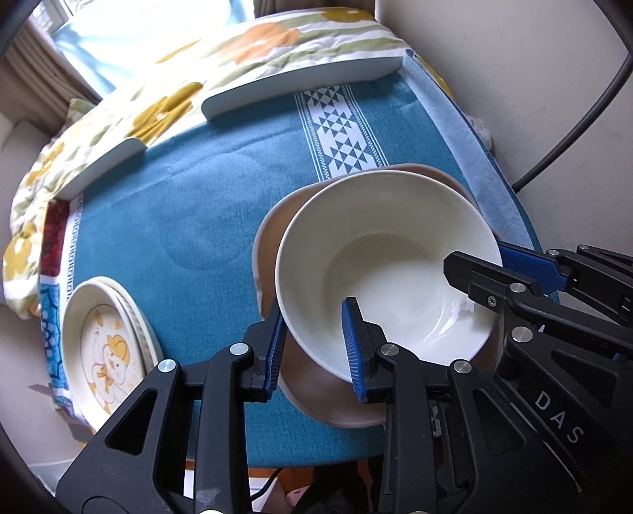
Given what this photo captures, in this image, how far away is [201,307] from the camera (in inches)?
9.27

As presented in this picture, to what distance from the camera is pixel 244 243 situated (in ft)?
0.836

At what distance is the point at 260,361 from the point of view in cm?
7.5

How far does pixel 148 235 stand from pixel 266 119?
0.729 feet

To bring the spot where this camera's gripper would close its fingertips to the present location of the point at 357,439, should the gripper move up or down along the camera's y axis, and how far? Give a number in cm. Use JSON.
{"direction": "down", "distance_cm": 15.1}

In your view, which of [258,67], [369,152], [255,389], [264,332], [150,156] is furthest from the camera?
[258,67]

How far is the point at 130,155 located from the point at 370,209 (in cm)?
39.8

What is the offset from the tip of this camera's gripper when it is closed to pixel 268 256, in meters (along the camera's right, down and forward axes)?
(-0.032, -0.027, 0.030)

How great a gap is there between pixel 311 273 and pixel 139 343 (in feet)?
0.597

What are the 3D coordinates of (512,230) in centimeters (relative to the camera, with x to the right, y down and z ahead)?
(18.2, -1.2, 17.4)

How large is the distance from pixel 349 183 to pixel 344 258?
49 mm

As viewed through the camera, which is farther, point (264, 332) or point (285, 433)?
point (285, 433)

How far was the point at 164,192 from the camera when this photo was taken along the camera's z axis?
11.31 inches

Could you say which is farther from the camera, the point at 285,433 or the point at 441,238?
the point at 285,433

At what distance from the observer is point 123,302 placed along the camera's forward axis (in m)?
0.189

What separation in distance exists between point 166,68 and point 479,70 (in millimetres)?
1208

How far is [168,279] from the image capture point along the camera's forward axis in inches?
9.84

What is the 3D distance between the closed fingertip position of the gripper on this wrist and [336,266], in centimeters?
3.5

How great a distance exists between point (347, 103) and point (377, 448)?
405 millimetres

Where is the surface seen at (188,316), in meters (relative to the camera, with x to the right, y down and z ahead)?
(-0.142, 0.079, 0.234)

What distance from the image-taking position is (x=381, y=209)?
0.493 ft

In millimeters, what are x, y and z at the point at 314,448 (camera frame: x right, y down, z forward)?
(-2, 198, 176)

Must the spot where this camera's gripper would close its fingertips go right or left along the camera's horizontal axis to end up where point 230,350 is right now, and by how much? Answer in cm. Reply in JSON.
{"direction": "left", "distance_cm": 3.0}

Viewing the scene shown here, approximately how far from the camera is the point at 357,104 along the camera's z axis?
285 millimetres

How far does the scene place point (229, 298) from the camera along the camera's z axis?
0.777 ft

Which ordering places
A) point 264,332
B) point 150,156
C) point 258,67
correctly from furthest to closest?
1. point 258,67
2. point 150,156
3. point 264,332

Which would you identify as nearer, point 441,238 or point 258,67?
point 441,238
